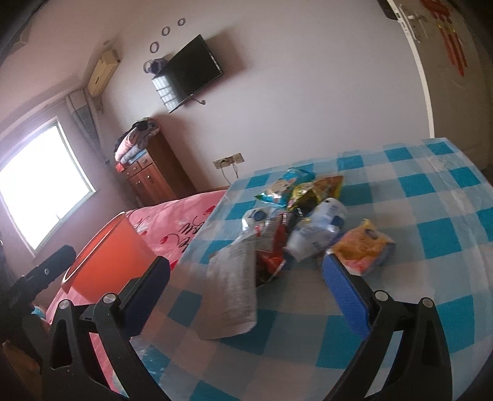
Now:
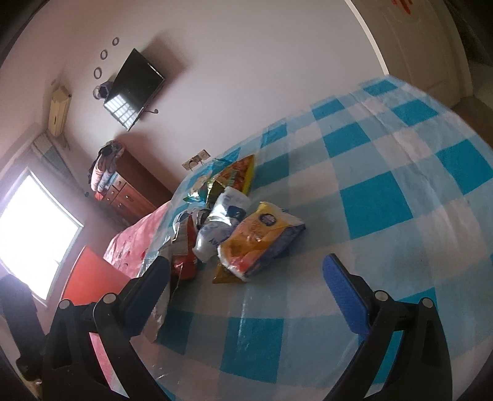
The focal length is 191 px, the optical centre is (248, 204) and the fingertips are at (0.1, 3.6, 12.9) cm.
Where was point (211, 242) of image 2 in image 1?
[313, 245]
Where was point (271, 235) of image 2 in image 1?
[378, 246]
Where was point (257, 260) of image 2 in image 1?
[371, 264]
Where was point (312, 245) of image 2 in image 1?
[400, 260]
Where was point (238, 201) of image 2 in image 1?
[342, 213]
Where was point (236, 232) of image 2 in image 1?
[344, 239]
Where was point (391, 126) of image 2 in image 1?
[449, 184]
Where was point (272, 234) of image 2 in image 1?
[378, 246]
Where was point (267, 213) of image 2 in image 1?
[370, 229]
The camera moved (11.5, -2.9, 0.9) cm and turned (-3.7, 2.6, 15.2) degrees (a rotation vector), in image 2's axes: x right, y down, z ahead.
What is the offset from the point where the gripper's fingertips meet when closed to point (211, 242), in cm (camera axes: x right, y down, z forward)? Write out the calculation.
Match in image 1: (313, 245)
Lens distortion: small
Corrected for the turn = (313, 245) rotated by (3.7, -2.6, -15.2) degrees = (310, 215)
Parallax in x = 310 - 211 = 99 px
Pixels from centre = 310 - 248 = 62 px
Depth = (focal length * move right - pixels from centre * move ahead) / parallax = (191 * 11.5 - 62 * 0.9) / 99 = (2196.5 - 55.8) / 99 = 2140.7 / 99 = 21.6 cm
Right of the camera ≈ -4.3 cm
Down from the camera ≈ 4.5 cm
From the fingertips = (right, down, depth) - fingertips = (-4.3, 4.5, 21.6) - (0.1, 3.6, 12.9) = (-4.4, 0.9, 8.7) cm
Between the fingers? no
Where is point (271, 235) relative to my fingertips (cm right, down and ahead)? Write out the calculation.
Match in image 1: (378, 246)
Lens distortion: too large to triangulate
Estimated depth ≈ 16.3 cm
Right of the camera = (x - centre x) * depth / focal length = (271 - 248) * 16.3 / 191 = 2.0 cm
Down from the camera = (y - centre y) * depth / focal length = (235 - 204) * 16.3 / 191 = 2.6 cm
From the fingertips = (right, down, depth) - fingertips = (2.0, 2.6, 16.3) - (0.1, 3.6, 12.9) = (1.9, -1.0, 3.4) cm
Between the fingers? no
